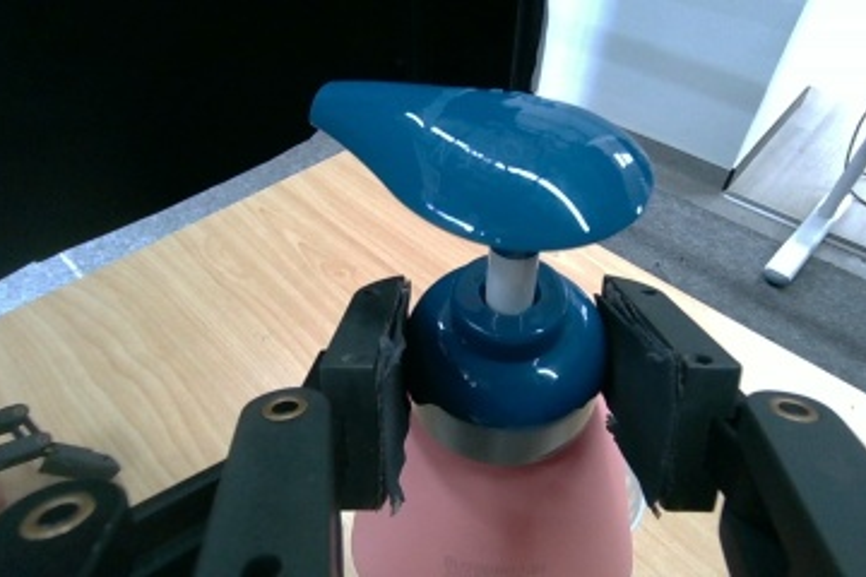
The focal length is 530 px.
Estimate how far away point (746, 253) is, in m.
1.409
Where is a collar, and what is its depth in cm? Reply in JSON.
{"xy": [503, 349], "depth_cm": 7.5}
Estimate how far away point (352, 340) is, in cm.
7.6
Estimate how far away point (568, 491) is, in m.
0.089
